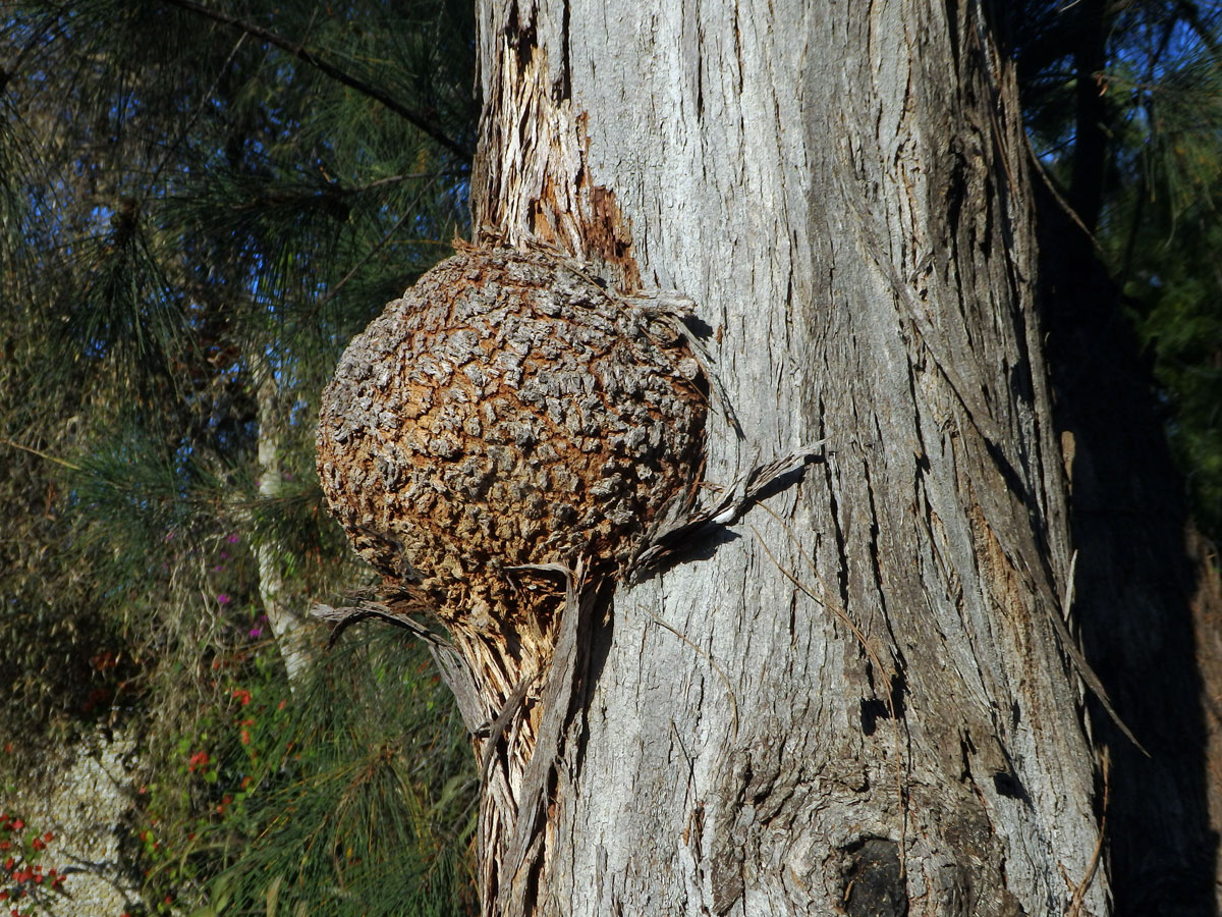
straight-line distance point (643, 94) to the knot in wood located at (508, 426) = 270 mm
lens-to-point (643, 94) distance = 913 mm
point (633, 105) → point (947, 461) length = 340 mm
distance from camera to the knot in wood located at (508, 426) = 842 mm
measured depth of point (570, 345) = 853 mm
